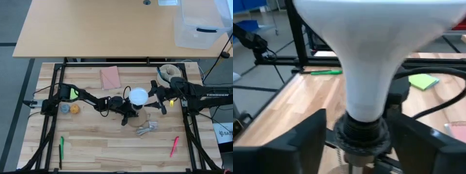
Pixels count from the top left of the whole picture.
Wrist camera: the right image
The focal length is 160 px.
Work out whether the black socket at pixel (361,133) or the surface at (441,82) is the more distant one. surface at (441,82)
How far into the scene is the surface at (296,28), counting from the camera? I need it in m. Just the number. 0.632
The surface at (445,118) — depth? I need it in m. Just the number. 0.423
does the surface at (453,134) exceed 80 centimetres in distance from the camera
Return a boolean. False
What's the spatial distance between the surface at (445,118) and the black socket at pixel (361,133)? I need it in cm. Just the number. 36.9
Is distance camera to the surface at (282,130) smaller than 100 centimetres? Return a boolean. True
